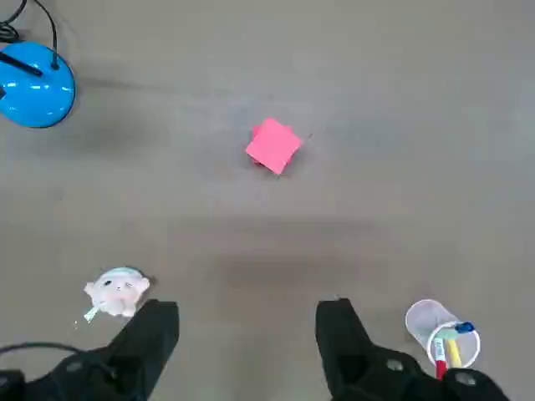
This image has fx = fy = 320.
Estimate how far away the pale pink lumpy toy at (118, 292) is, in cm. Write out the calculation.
Real span ≈ 9.9 cm
Edges: (89, 296), (147, 289)
Apparent span = √((147 - 89)² + (296 - 289)²) = 58 px
Depth = focal length × real span / apparent span = 320 × 9.9 / 58 = 54.6 cm
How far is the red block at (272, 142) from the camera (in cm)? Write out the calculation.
Real span ≈ 6.6 cm
Edges: (258, 163), (285, 125)
Apparent span = √((285 - 258)² + (163 - 125)²) = 47 px
Depth = focal length × real span / apparent span = 320 × 6.6 / 47 = 44.9 cm
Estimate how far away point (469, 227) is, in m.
0.61
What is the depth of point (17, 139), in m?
0.57
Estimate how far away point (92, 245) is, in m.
0.60
